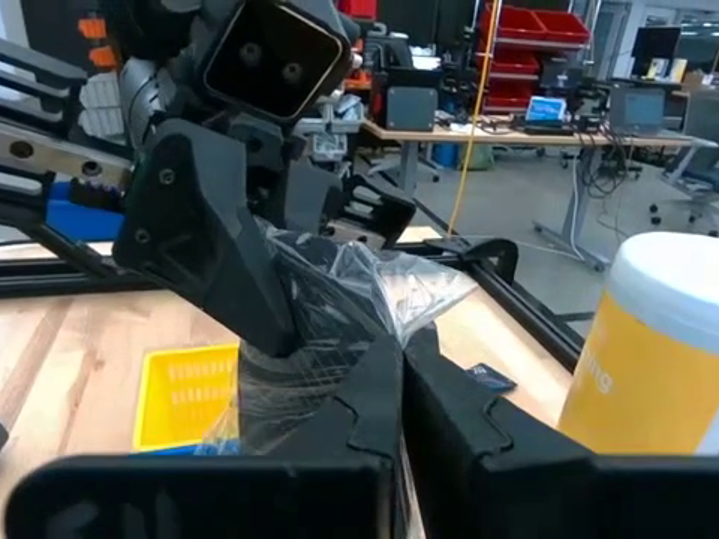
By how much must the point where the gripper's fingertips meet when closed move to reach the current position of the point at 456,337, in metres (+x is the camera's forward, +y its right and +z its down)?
(0.467, 0.106, 0.061)

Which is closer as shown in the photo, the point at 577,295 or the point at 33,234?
the point at 33,234

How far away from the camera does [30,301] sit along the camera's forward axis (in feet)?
1.87

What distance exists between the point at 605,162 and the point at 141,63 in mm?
3268

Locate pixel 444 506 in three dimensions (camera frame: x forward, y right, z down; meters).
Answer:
(0.071, 0.012, 0.035)

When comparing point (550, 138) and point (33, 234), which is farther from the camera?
point (550, 138)

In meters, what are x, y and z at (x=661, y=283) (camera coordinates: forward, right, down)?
(0.254, 0.157, 0.007)

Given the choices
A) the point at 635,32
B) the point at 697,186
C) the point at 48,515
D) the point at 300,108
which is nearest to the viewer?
the point at 48,515

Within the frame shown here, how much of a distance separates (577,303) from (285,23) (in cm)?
269.3

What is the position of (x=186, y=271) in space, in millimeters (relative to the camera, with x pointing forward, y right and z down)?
(169, -61, 1)

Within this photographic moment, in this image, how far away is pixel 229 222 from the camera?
0.15m

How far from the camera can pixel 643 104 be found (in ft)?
9.47

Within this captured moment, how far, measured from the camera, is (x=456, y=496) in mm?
66

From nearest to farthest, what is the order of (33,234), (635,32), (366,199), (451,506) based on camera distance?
(451,506), (366,199), (33,234), (635,32)

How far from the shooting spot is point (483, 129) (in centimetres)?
252.0

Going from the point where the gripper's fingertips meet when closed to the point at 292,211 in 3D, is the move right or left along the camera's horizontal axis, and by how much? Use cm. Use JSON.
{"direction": "left", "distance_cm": 3.3}

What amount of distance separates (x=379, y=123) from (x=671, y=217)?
279.1 cm

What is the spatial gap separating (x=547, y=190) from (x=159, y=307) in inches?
177.43

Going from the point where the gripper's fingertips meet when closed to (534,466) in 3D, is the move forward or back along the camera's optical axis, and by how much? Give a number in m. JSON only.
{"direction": "back", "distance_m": 0.065}

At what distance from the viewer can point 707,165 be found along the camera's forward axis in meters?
3.53

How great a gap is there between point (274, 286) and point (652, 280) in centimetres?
21.2

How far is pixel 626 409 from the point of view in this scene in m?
0.28

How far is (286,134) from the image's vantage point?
0.21 meters

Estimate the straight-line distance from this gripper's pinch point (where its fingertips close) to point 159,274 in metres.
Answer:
0.10

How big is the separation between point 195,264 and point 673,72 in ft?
20.20

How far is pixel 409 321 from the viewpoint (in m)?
0.12
